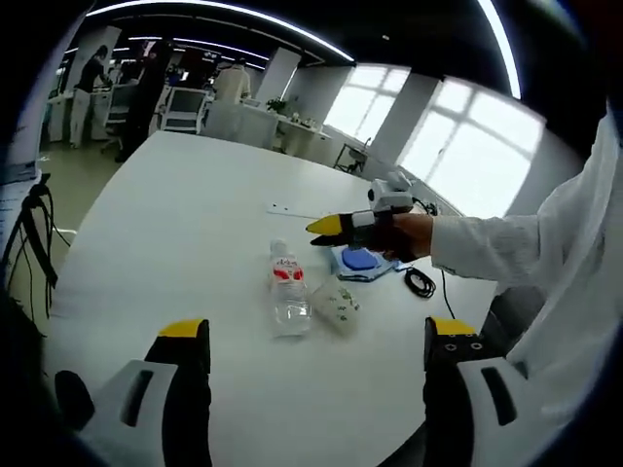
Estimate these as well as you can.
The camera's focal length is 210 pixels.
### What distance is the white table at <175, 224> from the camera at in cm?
33.0 centimetres

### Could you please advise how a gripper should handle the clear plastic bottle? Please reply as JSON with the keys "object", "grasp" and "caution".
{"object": "clear plastic bottle", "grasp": "close the jaws gently around the middle of the body", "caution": "avoid squeezing hard, as the thin plastic may buckle"}

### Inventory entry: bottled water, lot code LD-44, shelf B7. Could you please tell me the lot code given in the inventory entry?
LD-44

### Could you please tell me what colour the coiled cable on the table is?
Black

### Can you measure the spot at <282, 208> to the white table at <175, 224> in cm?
29.6 centimetres

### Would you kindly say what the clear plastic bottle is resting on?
The white table

